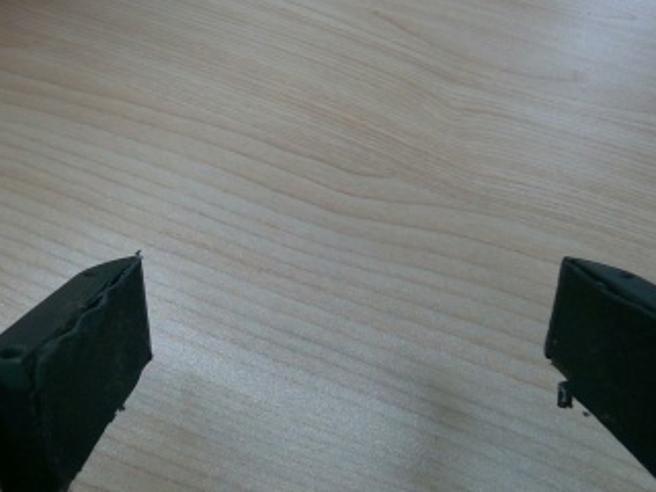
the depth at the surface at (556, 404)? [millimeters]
It's 134 millimeters away.
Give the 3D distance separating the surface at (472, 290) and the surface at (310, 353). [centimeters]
roughly 5.8 centimeters
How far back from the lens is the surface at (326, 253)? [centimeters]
Maybe 15.0 centimeters.
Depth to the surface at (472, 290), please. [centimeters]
Its depth is about 14.9 centimeters.
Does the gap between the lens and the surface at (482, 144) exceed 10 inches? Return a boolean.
False
